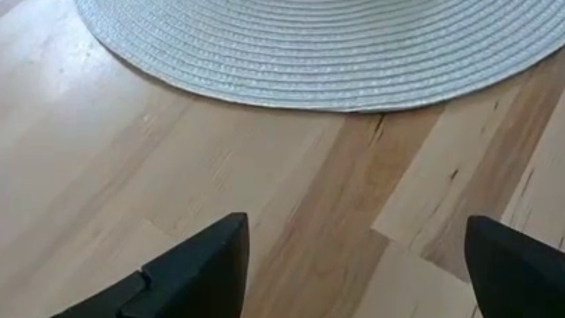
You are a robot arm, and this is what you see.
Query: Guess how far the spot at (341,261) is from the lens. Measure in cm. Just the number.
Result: 18.1
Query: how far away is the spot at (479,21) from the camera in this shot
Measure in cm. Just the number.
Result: 23.1
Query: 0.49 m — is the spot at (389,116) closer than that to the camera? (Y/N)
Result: Y
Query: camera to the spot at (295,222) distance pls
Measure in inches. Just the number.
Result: 7.6
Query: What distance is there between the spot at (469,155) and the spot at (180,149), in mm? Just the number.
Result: 135
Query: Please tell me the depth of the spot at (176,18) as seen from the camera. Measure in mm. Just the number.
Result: 270
